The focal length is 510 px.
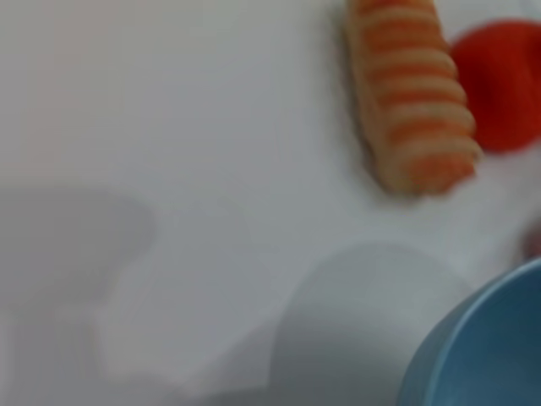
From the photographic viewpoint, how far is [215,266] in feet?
0.776

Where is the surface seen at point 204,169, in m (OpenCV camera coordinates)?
(-0.030, -0.018, 0.255)

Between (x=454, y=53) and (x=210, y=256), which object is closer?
(x=210, y=256)

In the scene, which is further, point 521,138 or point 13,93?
point 521,138

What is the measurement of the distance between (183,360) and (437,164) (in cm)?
16.0

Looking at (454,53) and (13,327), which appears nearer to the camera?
(13,327)

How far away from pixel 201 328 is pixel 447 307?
135 mm

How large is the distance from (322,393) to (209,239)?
86mm

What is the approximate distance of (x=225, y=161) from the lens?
0.855 feet

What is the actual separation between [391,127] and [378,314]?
9.9 cm

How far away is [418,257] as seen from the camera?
0.923 feet

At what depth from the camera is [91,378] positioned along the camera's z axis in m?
0.201

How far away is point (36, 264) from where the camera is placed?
0.688 feet

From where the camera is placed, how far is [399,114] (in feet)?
0.903

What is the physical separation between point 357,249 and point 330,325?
0.044m

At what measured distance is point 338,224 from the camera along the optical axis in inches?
10.66

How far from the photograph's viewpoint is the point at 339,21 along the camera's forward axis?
33.3 cm

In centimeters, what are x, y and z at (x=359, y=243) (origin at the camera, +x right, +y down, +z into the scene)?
(5.0, 2.0, 27.1)

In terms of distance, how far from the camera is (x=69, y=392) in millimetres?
196

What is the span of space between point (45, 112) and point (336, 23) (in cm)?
18.9

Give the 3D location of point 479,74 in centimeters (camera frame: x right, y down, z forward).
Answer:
(12.8, -7.8, 31.0)
